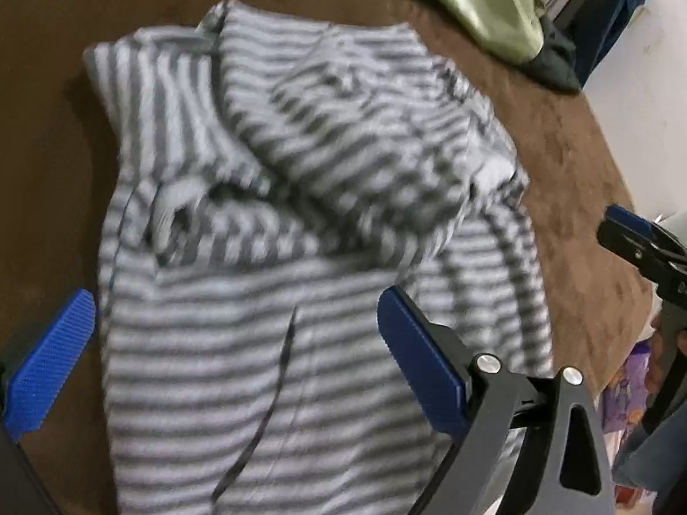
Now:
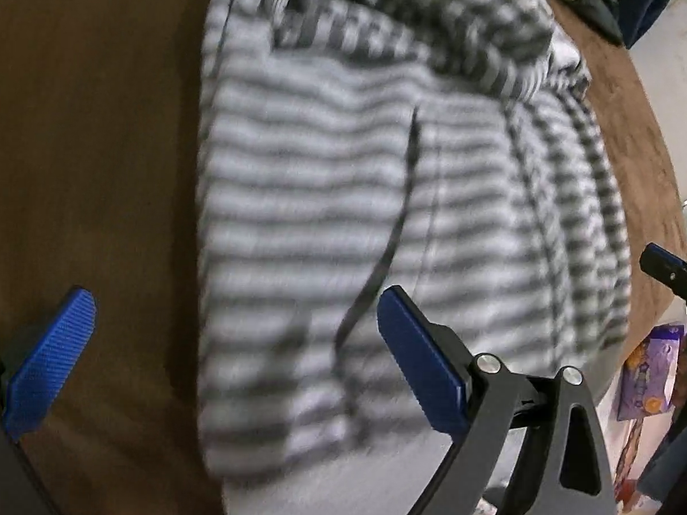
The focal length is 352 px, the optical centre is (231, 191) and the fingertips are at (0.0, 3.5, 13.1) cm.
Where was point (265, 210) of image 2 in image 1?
[150, 426]
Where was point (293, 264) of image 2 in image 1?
[172, 460]
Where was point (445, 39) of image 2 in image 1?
[339, 222]
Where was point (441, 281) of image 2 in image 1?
[297, 462]
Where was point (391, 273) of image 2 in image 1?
[251, 459]
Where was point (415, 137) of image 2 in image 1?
[290, 339]
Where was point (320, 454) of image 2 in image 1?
out of view
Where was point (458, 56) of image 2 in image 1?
[354, 236]
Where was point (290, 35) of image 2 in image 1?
[175, 256]
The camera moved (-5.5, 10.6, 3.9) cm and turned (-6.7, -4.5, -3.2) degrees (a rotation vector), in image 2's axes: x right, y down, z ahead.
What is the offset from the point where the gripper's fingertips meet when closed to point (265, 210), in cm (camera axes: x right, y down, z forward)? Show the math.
In image 1: (150, 426)
Lens distortion: too large to triangulate
Depth by eye ≈ 14.8 cm
Right of the camera = (x - centre x) × depth / focal length = (265 - 231) × 14.8 / 352 = 1.4 cm
Down from the camera = (y - centre y) × depth / focal length = (210 - 191) × 14.8 / 352 = 0.8 cm
From the fingertips = (right, down, depth) - fingertips = (1.4, 0.8, 14.8) - (0.0, 3.5, 13.1) = (1.4, -2.7, 1.7) cm
Between the fingers? no
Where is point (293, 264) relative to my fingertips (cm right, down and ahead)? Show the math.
In image 1: (172, 460)
Lens distortion: too large to triangulate
Depth by eye ≈ 14.1 cm
Right of the camera = (x - centre x) × depth / focal length = (293 - 231) × 14.1 / 352 = 2.5 cm
Down from the camera = (y - centre y) × depth / focal length = (264 - 191) × 14.1 / 352 = 2.9 cm
From the fingertips = (right, down, depth) - fingertips = (2.5, 2.9, 14.1) - (0.0, 3.5, 13.1) = (2.5, -0.6, 1.0) cm
Between the fingers? maybe
